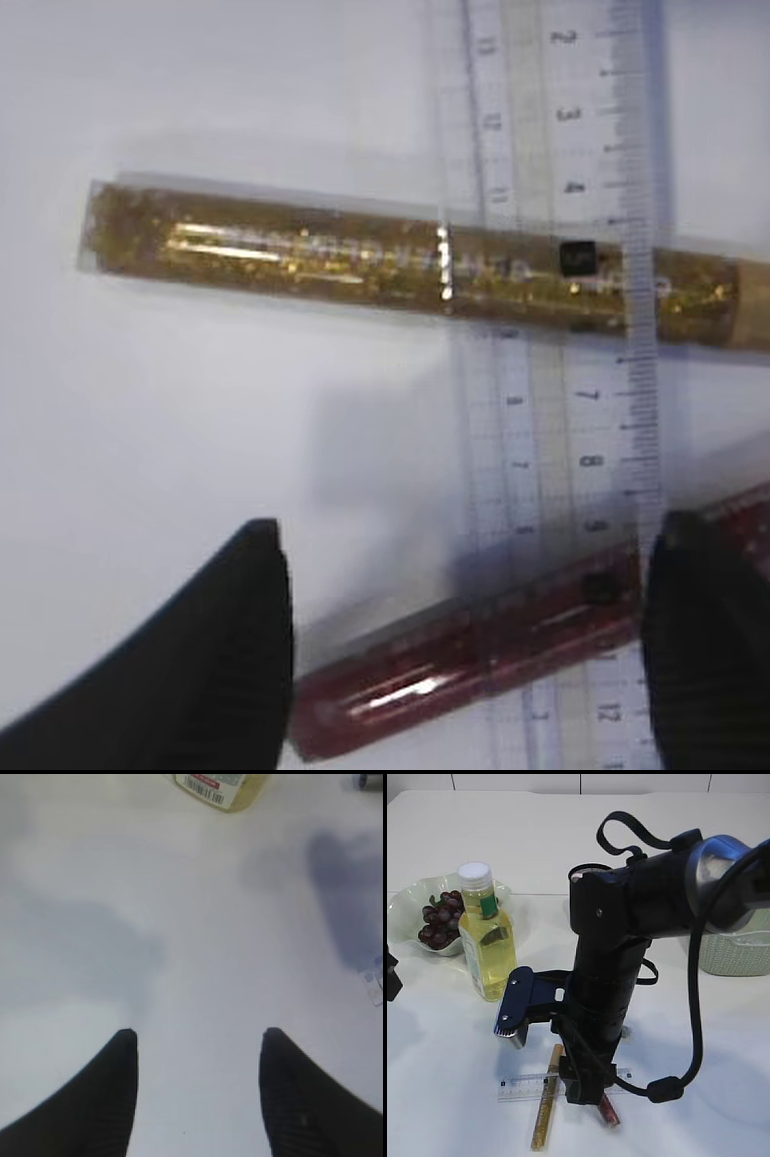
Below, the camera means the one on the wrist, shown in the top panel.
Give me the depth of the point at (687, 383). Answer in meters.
0.151 m

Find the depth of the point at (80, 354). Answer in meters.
0.166 m

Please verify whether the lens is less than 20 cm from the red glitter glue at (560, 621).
yes

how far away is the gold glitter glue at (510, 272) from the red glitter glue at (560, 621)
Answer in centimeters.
5.5 cm

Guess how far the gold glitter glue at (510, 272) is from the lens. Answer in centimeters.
14.1 cm

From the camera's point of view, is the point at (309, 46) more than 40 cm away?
no

